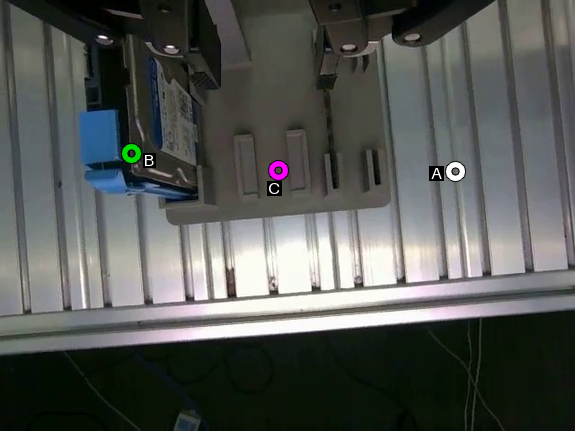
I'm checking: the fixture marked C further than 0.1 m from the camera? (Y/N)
Y.

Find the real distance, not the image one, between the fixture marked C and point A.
approx 0.166 m

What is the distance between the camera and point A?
It's 0.334 m away.

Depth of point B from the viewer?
Looks like 0.183 m.

